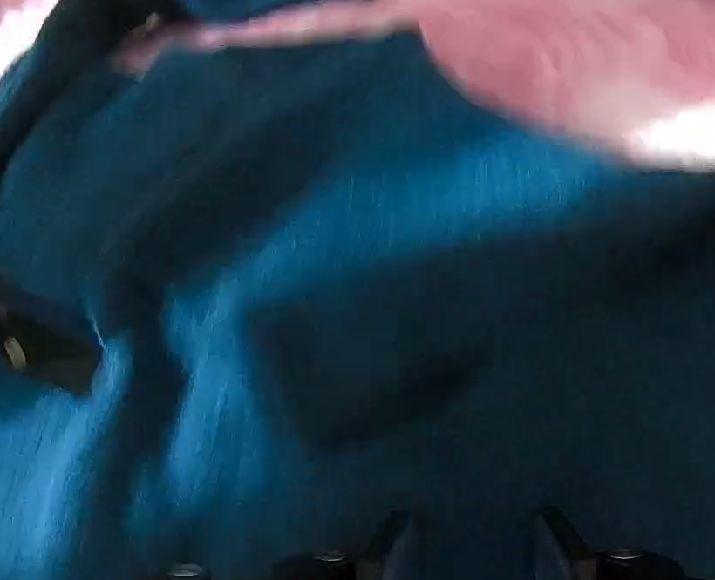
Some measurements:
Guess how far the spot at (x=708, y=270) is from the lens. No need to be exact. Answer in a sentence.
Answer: The camera sees the spot at (x=708, y=270) at a depth of 18 cm.
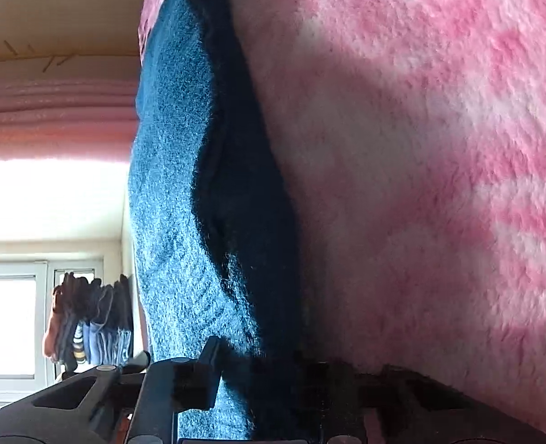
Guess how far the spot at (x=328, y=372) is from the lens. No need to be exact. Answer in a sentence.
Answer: The camera sees the spot at (x=328, y=372) at a depth of 9 cm.
